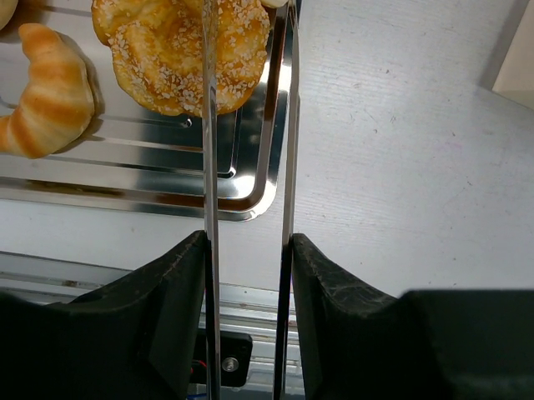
Prompt: Suppose the planner mirrors the frame horizontally. Which side, right or left, holds the golden curved croissant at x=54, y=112?
Response: Right.

Prompt: Would turning the camera right reduce the error in centring the golden curved croissant?
Response: No.

Prompt: Would it be wrong to say the part of the silver tray at x=136, y=162 is in the left half of the picture?
Response: No.

